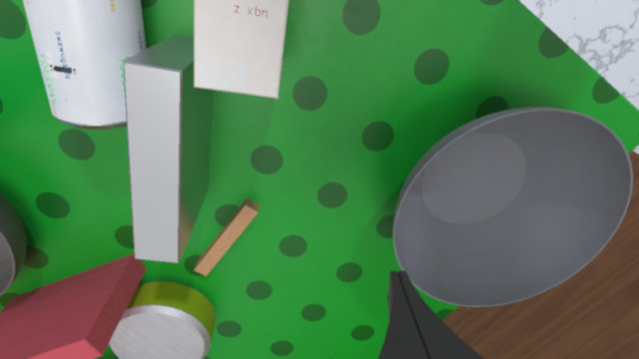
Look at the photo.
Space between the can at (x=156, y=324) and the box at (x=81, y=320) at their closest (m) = 0.012
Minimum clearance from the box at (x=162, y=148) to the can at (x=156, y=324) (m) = 0.095
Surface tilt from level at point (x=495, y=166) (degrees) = 0
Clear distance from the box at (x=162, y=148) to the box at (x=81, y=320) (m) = 0.077
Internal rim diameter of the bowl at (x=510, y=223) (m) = 0.153
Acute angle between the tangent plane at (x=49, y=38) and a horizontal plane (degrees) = 17
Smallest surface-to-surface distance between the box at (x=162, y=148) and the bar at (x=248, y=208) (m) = 0.028
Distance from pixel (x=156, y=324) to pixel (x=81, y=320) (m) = 0.060
